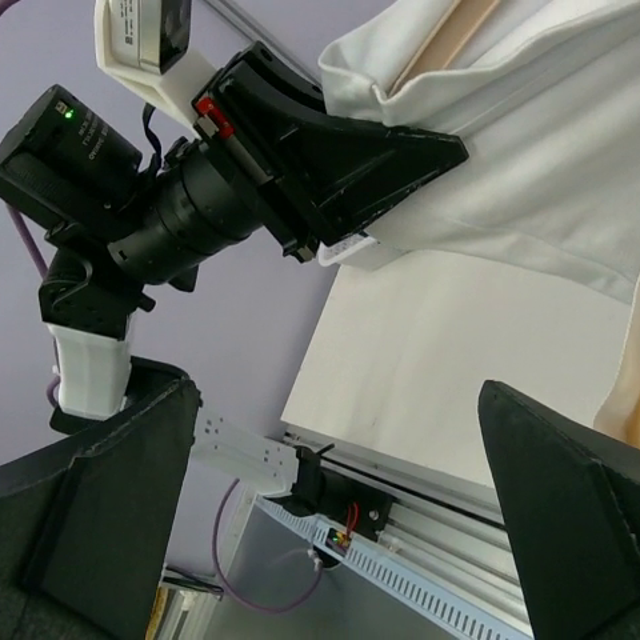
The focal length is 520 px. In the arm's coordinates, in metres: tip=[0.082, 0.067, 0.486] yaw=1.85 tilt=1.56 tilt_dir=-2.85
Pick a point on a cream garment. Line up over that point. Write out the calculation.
Cream garment: at (582, 103)
Going straight down, the gripper lands: right of the picture
Gap right in the picture ~ 0.083 m (measured parallel to the ground, though from here the point appears left of the landing spot)
Gap up in the picture ~ 0.140 m
Picture right, in the arm's axes = (cos(yaw), sin(yaw)) = (cos(1.85), sin(1.85)) = (-0.276, 0.961)
Picture up, in the arm's axes = (-sin(yaw), cos(yaw)) = (-0.961, -0.276)
Move = gap right * picture right + gap up * picture up = 0.083 * (-0.276, 0.961) + 0.140 * (-0.961, -0.276) = (-0.157, 0.041) m
Target = tip + move = (0.082, 0.067) + (-0.157, 0.041) = (-0.075, 0.108) m
Distance to move = sqrt((-0.157)**2 + 0.041**2) = 0.162 m
Lined up before the move (within 0.02 m)? 0.162 >= 0.02, so no
